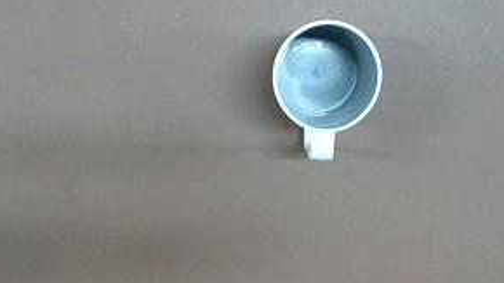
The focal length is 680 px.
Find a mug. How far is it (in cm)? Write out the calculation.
Position in the image: (325, 65)
Endpoints: (283, 111), (378, 57)
Size in pixels = √((378 - 283)² + (111 - 57)²) = 109 px
Real size ≈ 8.9 cm
Distance = focal length × real size / size in pixels = 680 × 8.9 / 109 = 55.5 cm
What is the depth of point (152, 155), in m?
0.607
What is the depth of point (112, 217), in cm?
61.8
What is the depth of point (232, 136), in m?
0.604
